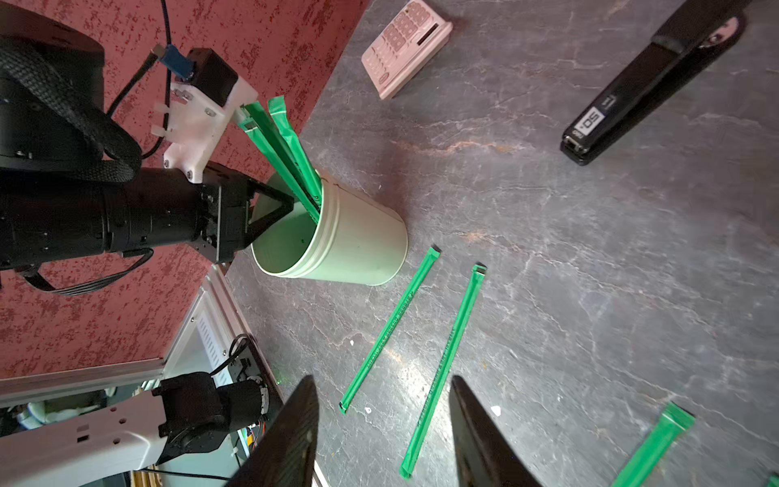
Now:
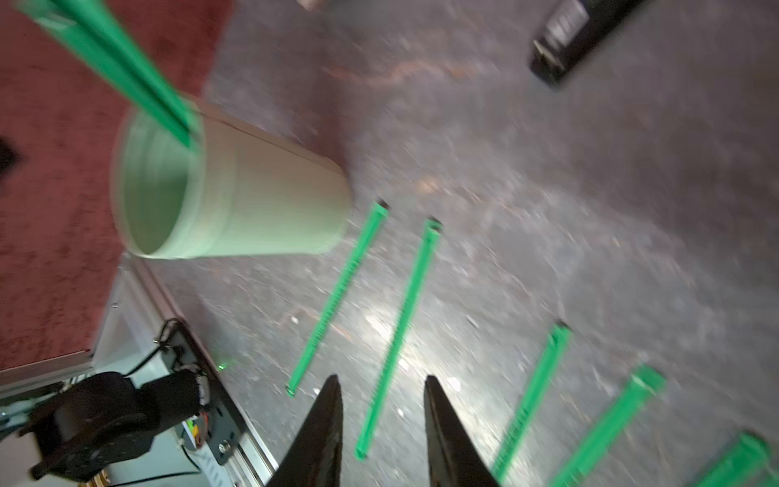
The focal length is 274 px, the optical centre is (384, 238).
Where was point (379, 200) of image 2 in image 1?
[433, 245]
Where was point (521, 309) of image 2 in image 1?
[558, 345]
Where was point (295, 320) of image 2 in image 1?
[352, 343]
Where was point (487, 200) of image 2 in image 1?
[526, 250]
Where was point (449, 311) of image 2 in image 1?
[492, 343]
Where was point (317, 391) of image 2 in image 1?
[368, 410]
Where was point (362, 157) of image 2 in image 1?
[420, 210]
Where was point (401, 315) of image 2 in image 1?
[449, 344]
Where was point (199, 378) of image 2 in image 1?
[262, 389]
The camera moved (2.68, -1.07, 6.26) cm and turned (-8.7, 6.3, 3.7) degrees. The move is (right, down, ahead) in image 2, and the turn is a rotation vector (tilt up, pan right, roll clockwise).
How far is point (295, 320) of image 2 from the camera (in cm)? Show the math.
Match in image 1: (352, 343)
Lens distortion: small
With the camera's turn undone = (352, 343) rotated by (8.7, -6.3, -3.7) degrees = (328, 302)
Disparity in x = 328 - 295 = 33 px
Pixels from centre = 328 - 384 = -56 px
Depth = (focal length * move right - pixels from centre * move ahead) / disparity = (274 * 2.68 - (-56) * 6.26) / 33 = (734.32 - (-350.56)) / 33 = 1084.88 / 33 = 32.9 cm
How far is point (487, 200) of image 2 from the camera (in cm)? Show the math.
Match in image 1: (526, 250)
Lens distortion: small
With the camera's turn undone = (526, 250) rotated by (8.7, -6.3, -3.7) degrees = (490, 201)
Disparity in x = 490 - 487 = 3 px, too small to triangulate
Estimated depth ≈ 23.5 cm
